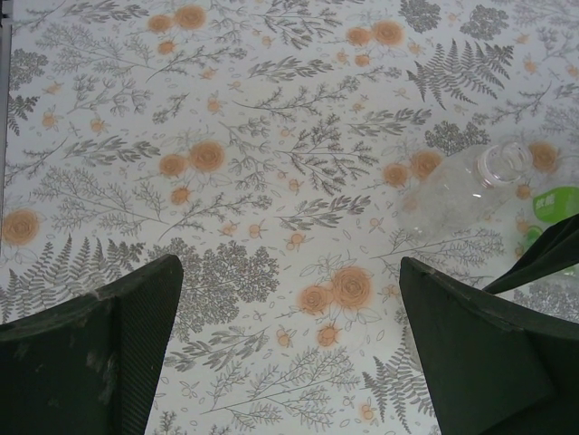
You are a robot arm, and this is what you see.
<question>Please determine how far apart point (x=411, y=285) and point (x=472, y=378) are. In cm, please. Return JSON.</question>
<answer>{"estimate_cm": 4.7}</answer>
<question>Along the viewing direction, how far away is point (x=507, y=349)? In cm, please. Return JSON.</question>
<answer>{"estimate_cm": 7.4}</answer>
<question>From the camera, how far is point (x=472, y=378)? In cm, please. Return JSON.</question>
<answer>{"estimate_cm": 9.0}</answer>
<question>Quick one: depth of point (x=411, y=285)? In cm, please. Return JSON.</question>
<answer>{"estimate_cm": 13.3}</answer>
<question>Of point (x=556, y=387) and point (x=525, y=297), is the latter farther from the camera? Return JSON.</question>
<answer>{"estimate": true}</answer>
